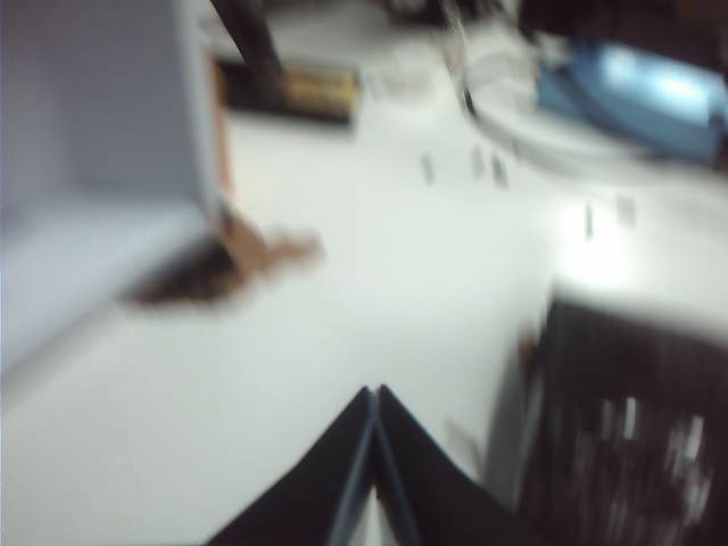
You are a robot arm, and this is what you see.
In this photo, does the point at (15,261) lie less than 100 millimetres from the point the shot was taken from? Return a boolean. false
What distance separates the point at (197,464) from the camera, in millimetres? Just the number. 175
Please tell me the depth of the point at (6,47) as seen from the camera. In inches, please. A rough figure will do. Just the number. 7
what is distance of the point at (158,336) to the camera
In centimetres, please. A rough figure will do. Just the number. 21
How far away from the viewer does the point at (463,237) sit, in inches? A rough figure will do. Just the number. 12
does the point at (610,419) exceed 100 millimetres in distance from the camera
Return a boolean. true
